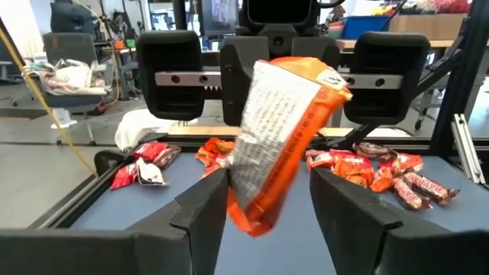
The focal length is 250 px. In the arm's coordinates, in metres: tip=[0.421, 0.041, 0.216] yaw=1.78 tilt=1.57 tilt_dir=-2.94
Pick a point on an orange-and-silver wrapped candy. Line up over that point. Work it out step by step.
Orange-and-silver wrapped candy: at (283, 137)
Where the gripper would land: (269, 182)
Error right in the image ~ 0.005 m
Error up in the image ~ -0.008 m, after correcting for the viewing angle (in raw pixels, the point is above the landing spot)
Image right, in the arm's axes = (cos(yaw), sin(yaw)) = (cos(1.78), sin(1.78)) = (-0.208, 0.978)
Image up, in the arm's axes = (-sin(yaw), cos(yaw)) = (-0.978, -0.208)
Move = error right * image right + error up * image up = 0.005 * (-0.208, 0.978) + (-0.008) * (-0.978, -0.208) = (0.007, 0.007) m
Target = tip + move = (0.421, 0.041) + (0.007, 0.007) = (0.428, 0.048) m
Length of the move = sqrt(0.007**2 + 0.007**2) = 0.010 m
Lined up before moving (within 0.02 m)? 0.010 < 0.02, so yes
